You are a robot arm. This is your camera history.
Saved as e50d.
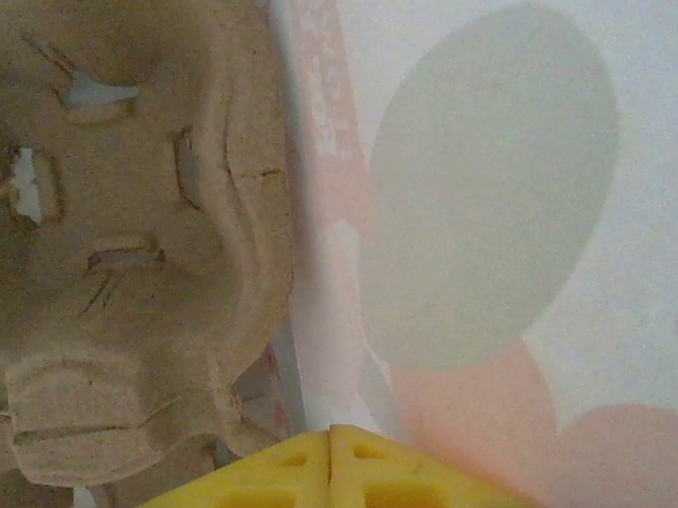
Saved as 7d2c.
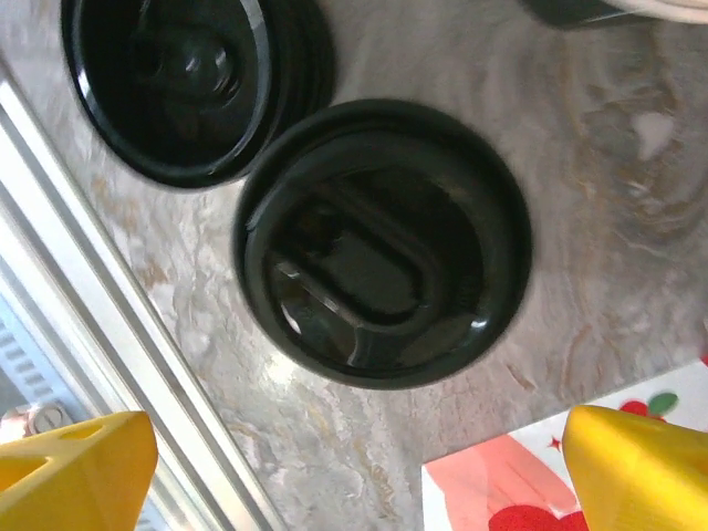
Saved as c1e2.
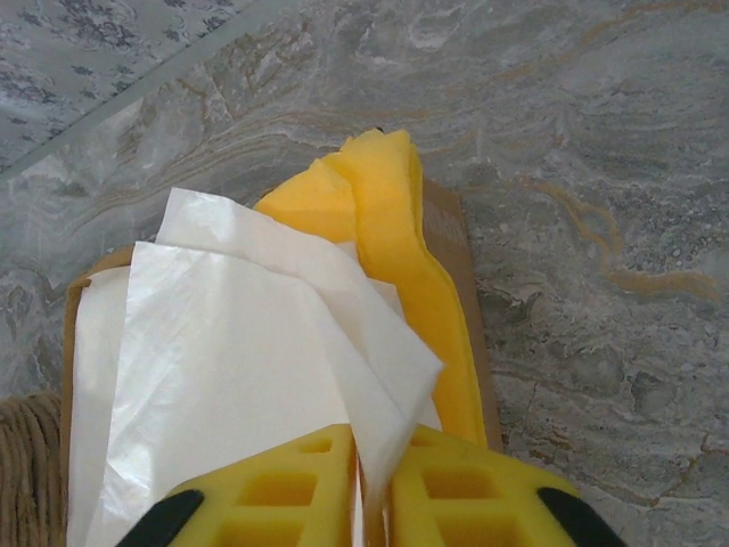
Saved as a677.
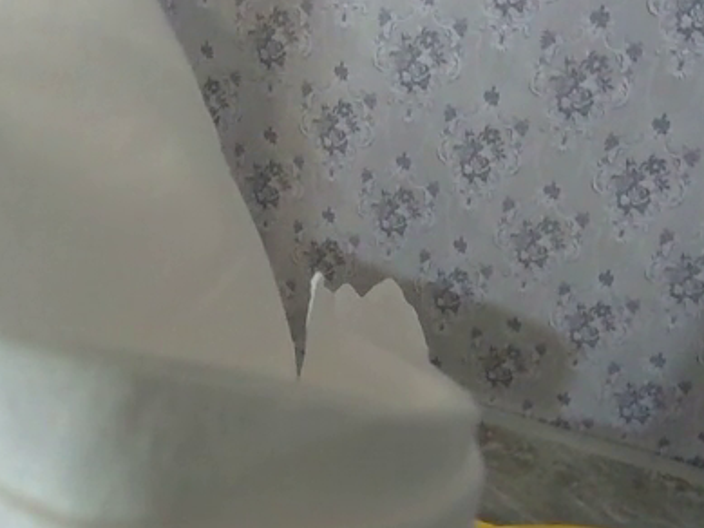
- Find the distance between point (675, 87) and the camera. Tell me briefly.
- Its depth is about 49.4 cm.
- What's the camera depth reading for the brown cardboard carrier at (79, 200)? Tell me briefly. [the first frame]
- It's about 14.1 cm away.
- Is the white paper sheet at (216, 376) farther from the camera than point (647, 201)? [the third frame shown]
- yes
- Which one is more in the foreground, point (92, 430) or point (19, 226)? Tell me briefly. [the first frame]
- Point (92, 430) is the nearer one.
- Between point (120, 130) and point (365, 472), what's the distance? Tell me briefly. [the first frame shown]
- Close to 11.1 cm.
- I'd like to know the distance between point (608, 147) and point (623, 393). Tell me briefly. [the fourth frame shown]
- Around 22.6 cm.
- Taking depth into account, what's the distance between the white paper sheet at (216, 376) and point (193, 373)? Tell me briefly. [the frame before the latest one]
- Looks like 1.5 cm.
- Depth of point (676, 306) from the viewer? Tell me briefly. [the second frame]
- I'd estimate 23.3 cm.
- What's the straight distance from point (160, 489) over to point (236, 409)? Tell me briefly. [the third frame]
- 6.1 cm or so.
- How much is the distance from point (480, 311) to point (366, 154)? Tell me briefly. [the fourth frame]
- About 17.1 cm, straight-line.
